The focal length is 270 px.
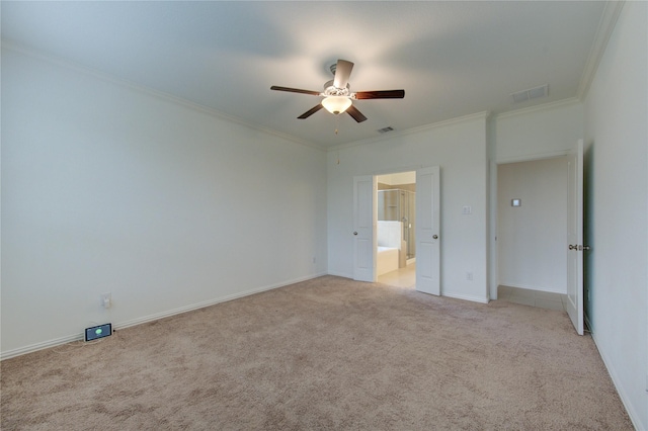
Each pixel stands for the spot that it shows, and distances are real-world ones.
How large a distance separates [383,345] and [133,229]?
2946 millimetres

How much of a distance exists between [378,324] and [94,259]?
10.1 feet

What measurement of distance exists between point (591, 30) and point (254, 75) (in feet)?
9.65

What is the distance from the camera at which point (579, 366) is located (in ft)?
7.13

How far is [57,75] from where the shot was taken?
258 centimetres

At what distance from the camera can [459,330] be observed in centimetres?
289

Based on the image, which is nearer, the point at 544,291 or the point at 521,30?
the point at 521,30

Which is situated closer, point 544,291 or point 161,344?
point 161,344

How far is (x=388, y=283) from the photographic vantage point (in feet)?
16.2

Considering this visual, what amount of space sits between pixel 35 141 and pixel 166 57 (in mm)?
1399

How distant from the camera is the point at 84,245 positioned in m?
2.71

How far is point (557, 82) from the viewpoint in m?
2.99

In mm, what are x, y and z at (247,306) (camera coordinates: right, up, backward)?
(-1040, -1233, -3689)

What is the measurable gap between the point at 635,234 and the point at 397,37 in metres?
2.12

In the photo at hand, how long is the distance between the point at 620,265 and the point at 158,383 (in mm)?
3382

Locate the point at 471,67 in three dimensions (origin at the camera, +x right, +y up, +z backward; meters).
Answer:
(1.47, 1.48, -2.70)

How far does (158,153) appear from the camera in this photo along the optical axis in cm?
325

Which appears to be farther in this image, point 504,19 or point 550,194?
point 550,194

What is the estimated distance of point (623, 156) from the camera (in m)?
1.85

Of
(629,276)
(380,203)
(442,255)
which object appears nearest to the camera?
(629,276)

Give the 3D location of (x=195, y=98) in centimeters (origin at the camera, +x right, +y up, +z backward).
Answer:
(-160, 146, -339)

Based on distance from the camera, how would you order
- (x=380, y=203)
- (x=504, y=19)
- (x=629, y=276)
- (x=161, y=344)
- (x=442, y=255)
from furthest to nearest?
(x=380, y=203) → (x=442, y=255) → (x=161, y=344) → (x=504, y=19) → (x=629, y=276)

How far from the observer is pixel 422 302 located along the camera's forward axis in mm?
3859
